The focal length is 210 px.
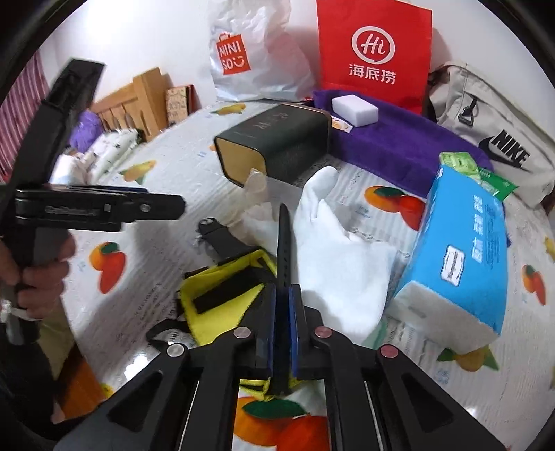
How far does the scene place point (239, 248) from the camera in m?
0.153

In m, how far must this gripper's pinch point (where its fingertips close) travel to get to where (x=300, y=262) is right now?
0.023

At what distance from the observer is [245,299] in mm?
139

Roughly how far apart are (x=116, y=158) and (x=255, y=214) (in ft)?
3.732

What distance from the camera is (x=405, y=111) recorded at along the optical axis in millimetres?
309

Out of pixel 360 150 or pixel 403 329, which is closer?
pixel 403 329

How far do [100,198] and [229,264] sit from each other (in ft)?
0.313

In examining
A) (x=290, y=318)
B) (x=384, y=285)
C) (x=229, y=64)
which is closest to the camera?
(x=290, y=318)

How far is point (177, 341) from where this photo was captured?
0.454 ft

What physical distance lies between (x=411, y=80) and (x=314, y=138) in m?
0.289

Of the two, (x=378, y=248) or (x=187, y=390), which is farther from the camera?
(x=378, y=248)

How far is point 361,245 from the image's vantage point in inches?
4.86

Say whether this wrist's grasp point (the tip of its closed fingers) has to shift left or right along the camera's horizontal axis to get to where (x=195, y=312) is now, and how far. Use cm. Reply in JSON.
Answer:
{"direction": "left", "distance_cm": 6.2}

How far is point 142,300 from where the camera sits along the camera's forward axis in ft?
0.523

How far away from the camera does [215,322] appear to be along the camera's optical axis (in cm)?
13.1

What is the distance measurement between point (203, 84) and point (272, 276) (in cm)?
81.9

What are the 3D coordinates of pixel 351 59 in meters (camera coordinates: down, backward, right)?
(-0.353, -0.302, 0.140)

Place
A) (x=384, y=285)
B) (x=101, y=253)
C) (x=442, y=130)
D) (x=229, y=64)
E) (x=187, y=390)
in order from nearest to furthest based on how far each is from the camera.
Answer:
(x=187, y=390) → (x=384, y=285) → (x=101, y=253) → (x=442, y=130) → (x=229, y=64)

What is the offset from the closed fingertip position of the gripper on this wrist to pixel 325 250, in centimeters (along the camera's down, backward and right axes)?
(-2.7, -0.2, 2.6)

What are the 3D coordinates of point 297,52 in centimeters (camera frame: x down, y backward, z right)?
(-39.0, -32.8, 3.3)

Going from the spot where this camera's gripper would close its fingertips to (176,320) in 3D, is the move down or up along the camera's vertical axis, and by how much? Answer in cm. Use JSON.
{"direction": "down", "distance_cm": 3.2}

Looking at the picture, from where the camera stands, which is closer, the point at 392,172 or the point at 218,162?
the point at 392,172

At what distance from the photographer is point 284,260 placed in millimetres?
138

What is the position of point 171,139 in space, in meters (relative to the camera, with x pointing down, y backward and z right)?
(-0.189, -0.350, -0.218)

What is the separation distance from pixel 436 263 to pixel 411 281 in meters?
0.021

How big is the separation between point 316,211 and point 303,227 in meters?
0.015

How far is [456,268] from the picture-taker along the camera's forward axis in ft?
0.326
